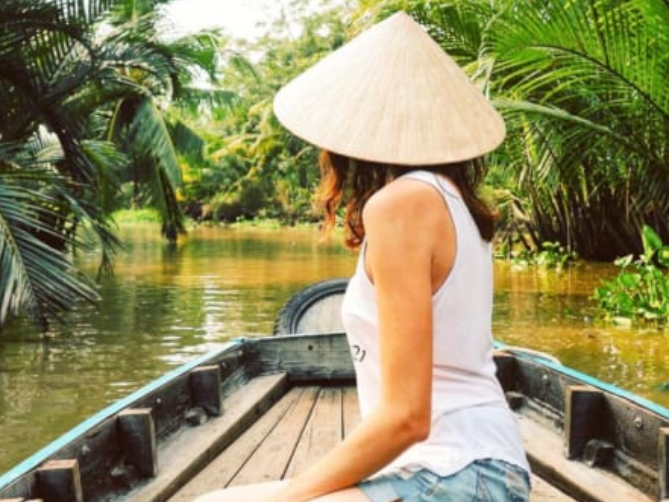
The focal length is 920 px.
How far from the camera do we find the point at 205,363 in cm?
393

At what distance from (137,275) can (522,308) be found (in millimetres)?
7574

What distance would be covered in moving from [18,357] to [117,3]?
17.9 feet

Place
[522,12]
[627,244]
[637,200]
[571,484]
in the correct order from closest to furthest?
[571,484]
[522,12]
[637,200]
[627,244]

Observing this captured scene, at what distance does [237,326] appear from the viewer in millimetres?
9220

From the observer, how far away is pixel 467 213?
4.83 ft

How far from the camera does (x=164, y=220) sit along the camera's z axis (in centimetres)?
2097

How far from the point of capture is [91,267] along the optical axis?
1783 cm

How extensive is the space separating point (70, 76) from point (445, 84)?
10156 millimetres

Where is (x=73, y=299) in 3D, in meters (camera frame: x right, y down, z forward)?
(-2.11, 0.39, 7.47)

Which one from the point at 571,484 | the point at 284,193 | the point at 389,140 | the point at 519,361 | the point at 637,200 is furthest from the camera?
the point at 284,193

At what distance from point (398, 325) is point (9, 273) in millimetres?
6533

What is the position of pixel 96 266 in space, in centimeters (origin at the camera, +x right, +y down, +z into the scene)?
(-472, 30, 1833)

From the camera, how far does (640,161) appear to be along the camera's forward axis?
34.3 ft

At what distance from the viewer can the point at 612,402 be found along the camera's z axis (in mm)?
3159

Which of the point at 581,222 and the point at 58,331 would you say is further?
the point at 581,222

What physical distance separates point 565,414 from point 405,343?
2.24 metres

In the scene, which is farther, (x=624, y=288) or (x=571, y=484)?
(x=624, y=288)

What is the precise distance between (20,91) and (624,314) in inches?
287

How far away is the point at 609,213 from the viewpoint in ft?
51.6

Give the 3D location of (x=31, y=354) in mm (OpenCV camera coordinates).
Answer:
(-2570, 873, 7830)

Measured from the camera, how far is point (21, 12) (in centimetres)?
957

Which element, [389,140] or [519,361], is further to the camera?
[519,361]
